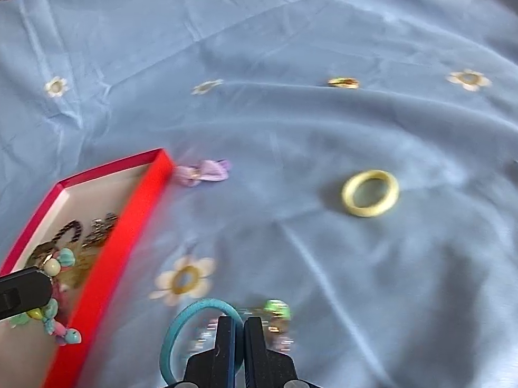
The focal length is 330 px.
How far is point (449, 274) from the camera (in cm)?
14.5
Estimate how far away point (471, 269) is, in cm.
14.0
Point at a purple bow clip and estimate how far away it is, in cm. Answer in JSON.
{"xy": [212, 171], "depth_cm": 27.1}
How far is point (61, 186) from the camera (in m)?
0.422
